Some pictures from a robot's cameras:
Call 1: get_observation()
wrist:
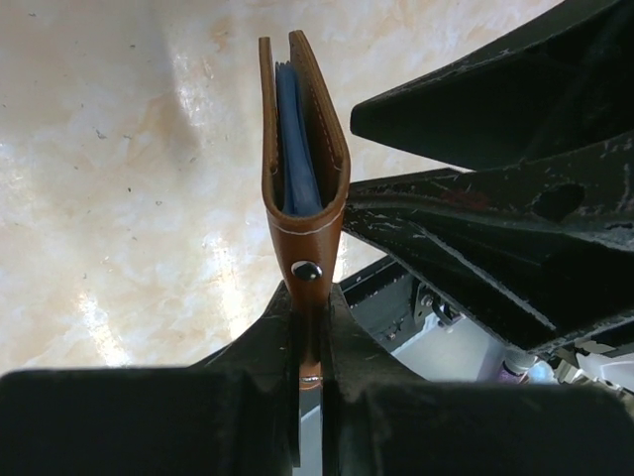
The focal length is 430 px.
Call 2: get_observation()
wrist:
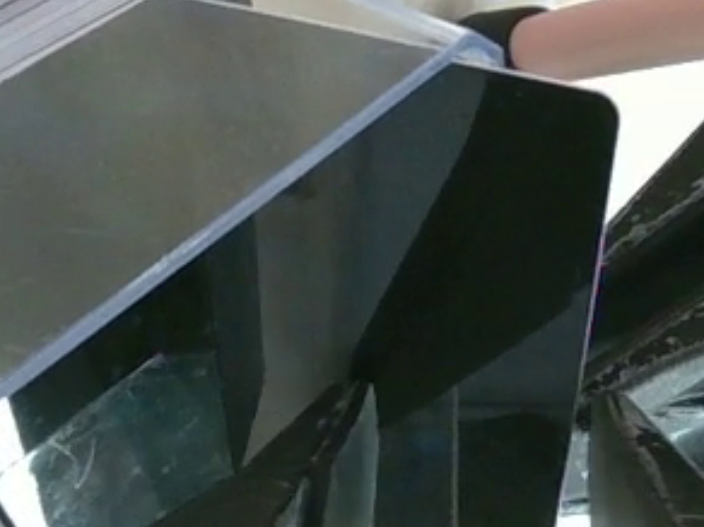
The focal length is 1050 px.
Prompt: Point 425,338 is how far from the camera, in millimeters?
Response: That's 138 millimeters.

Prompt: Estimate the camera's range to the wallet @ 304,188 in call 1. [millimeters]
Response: 94 millimeters.

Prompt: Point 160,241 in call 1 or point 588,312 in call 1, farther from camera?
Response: Point 160,241 in call 1, by depth.

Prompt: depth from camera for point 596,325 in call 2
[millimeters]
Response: Close to 156 millimeters.

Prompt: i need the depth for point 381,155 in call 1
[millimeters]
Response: 315 millimeters, roughly.

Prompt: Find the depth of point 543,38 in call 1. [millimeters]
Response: Approximately 108 millimeters.

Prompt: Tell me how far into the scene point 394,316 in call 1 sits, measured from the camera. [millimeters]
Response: Roughly 450 millimeters.

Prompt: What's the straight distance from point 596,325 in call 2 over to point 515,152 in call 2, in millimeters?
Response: Just about 46 millimeters.

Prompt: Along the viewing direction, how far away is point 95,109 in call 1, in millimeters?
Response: Maybe 181 millimeters.

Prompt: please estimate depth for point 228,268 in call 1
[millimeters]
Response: Depth: 276 millimeters.

